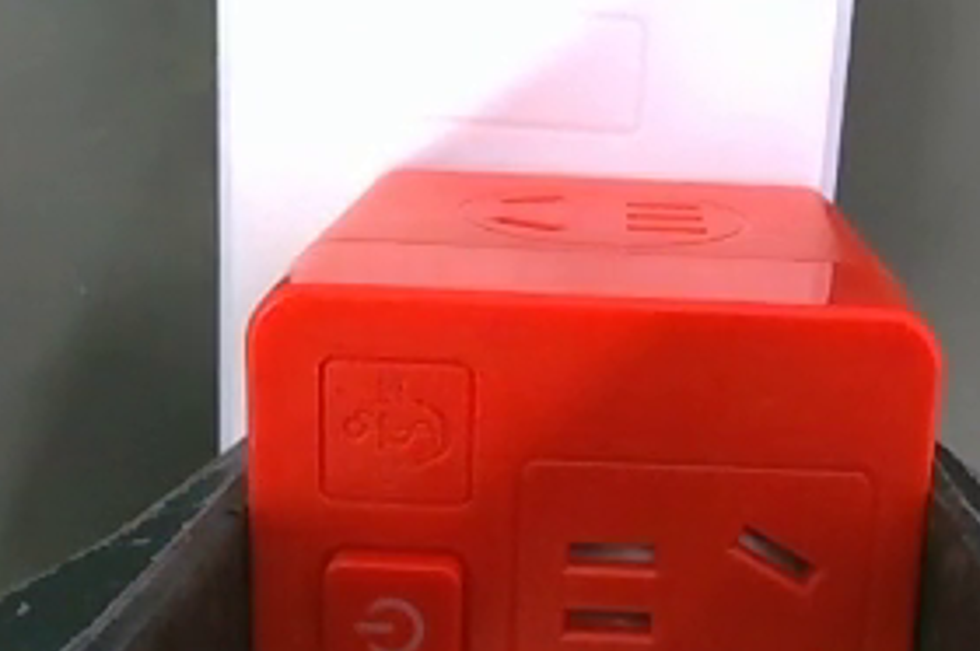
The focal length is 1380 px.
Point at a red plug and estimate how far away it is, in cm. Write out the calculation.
Position in the image: (600, 432)
Edge pixels: (257, 529), (918, 551)
Span in the image = sqrt((918 - 257)^2 + (551 - 529)^2) = 661 px
Real span: about 5.7 cm
Depth = focal length * real span / span in the image = 1380 * 5.7 / 661 = 11.9 cm
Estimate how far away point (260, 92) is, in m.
0.168
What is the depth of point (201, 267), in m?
0.208
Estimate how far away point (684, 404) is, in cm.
11.5
